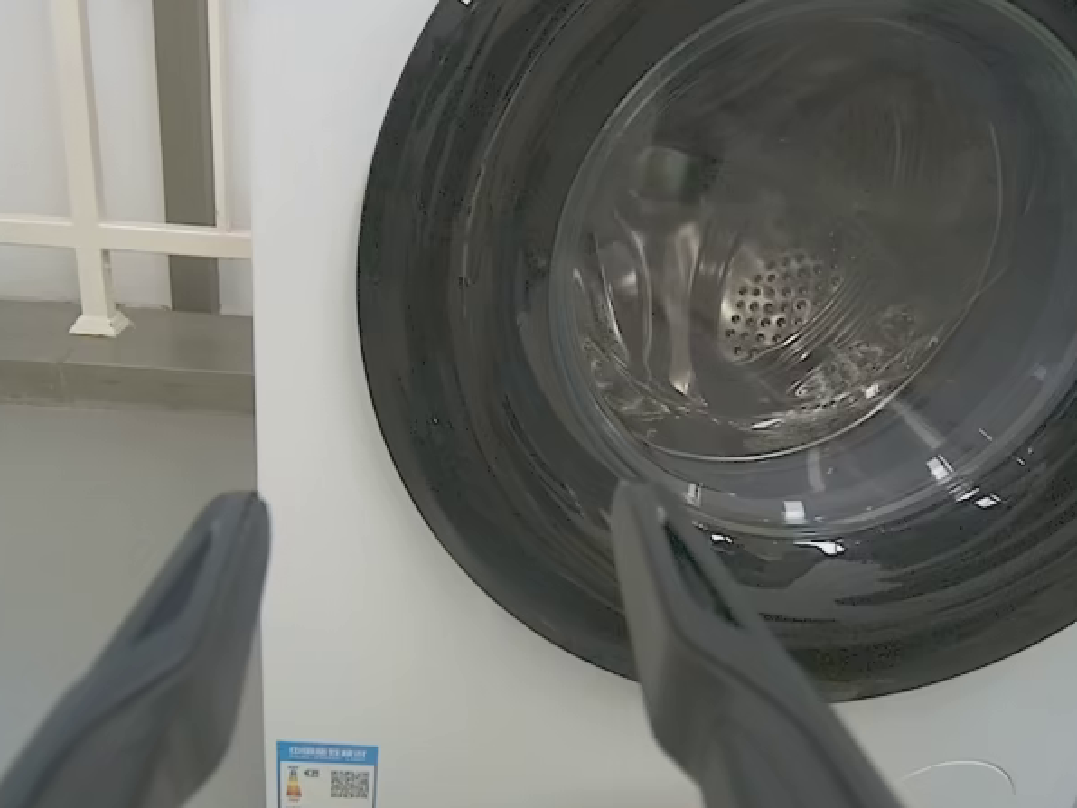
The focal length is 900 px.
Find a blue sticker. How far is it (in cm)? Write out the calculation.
Position in the image: (327, 770)
Endpoints: (276, 797), (375, 800)
Span in pixels = sqrt((375 - 276)^2 + (800 - 797)^2) = 99 px
Actual span ≈ 6.3 cm
Depth = focal length * actual span / span in pixels = 900 * 6.3 / 99 = 57.3 cm
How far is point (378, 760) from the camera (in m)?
0.559
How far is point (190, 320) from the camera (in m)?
1.238
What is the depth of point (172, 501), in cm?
102.4
